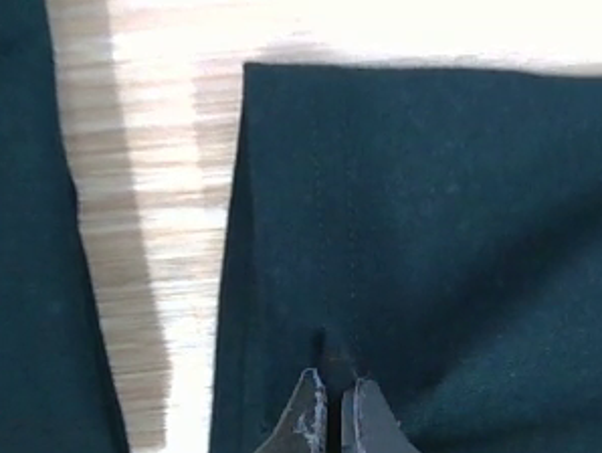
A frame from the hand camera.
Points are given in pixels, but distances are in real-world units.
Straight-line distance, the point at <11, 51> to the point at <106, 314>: 0.07 m.
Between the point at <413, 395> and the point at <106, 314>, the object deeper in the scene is the point at <106, 314>.
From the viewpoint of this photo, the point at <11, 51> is 0.18 m away.
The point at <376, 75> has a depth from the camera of 0.19 m.
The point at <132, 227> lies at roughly 0.21 m from the camera.
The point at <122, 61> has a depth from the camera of 0.21 m.
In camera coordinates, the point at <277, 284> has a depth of 0.19 m.
